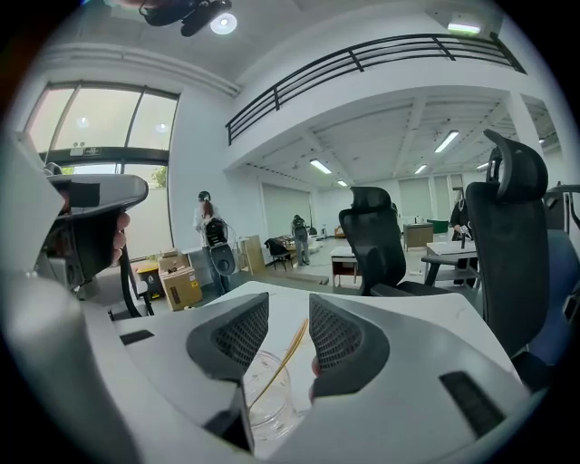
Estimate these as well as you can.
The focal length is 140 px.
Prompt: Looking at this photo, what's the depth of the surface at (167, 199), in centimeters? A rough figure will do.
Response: Close to 206 centimeters.

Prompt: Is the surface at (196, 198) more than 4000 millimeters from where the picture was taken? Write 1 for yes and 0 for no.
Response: 0

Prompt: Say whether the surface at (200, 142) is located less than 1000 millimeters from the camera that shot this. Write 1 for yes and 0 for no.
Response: 0

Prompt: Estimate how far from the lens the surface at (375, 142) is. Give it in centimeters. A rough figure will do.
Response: Estimated at 254 centimeters.

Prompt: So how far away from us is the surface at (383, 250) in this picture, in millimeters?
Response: It's about 740 millimeters away.

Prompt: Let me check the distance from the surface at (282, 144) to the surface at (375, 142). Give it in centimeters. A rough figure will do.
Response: I get 214 centimeters.

